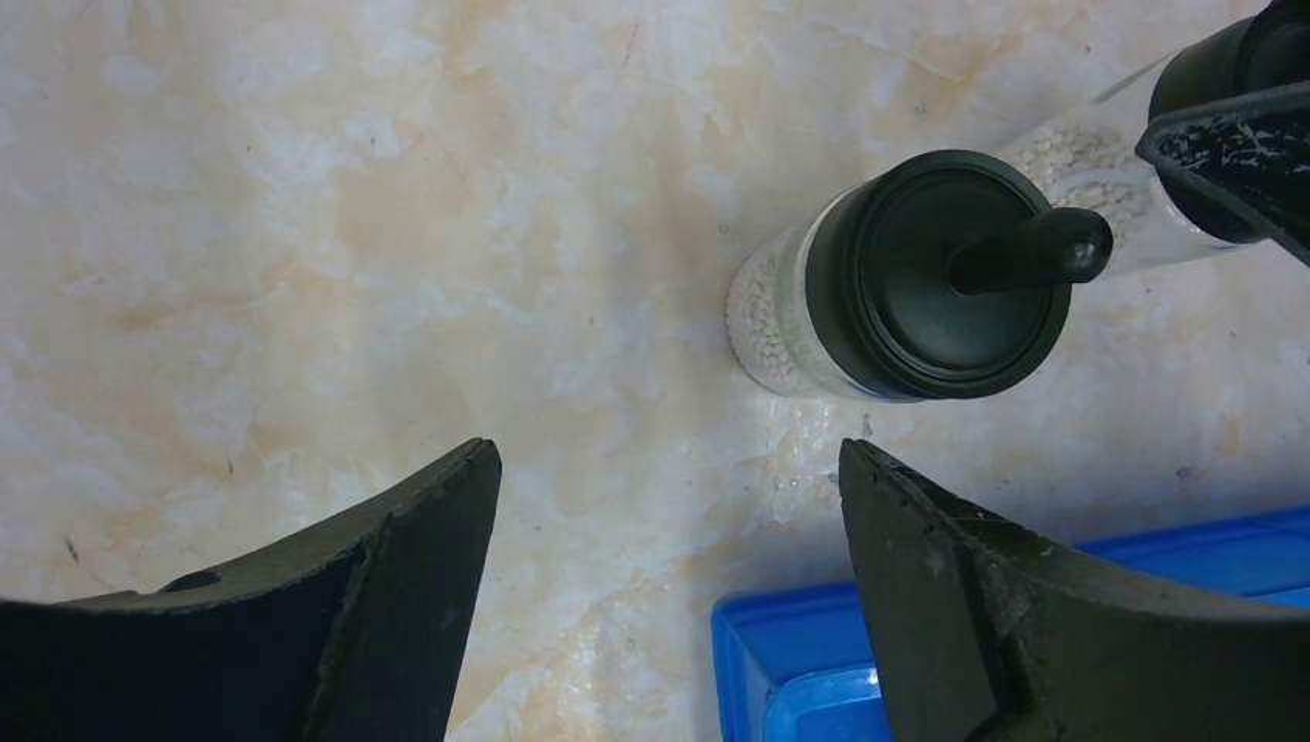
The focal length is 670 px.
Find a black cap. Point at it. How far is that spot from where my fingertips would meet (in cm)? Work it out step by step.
Where the fingertips would meet: at (665, 458), depth ≈ 14.9 cm
Black cap: at (947, 258), depth ≈ 15.9 cm
Ahead = object depth − fingertip depth = 15.9 − 14.9 = 1.0 cm
Right of the fingertips ≈ 6.7 cm
Down from the fingertips ≈ -4.6 cm
Total distance = √(ahead² + right² + down²) = √(1.0² + 6.7² + (-4.6)²) = 8.2 cm
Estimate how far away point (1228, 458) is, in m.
0.301
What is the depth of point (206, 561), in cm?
23.2
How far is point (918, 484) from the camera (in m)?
0.113
